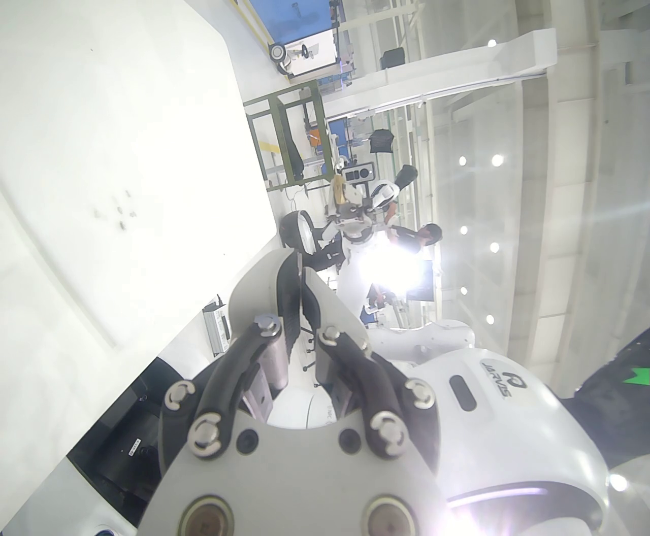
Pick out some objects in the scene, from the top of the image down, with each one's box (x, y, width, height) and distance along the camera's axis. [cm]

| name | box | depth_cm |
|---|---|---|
| blue board | [250, 0, 82, 44] | 319.0 |
| black wheel | [269, 43, 17, 20] | 368.6 |

